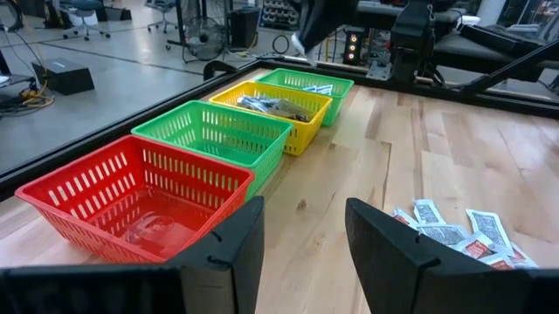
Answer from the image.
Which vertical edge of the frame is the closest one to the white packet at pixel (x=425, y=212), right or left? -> right
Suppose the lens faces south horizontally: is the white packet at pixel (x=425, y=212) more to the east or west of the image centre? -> west
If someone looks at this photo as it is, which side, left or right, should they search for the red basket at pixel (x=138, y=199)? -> left
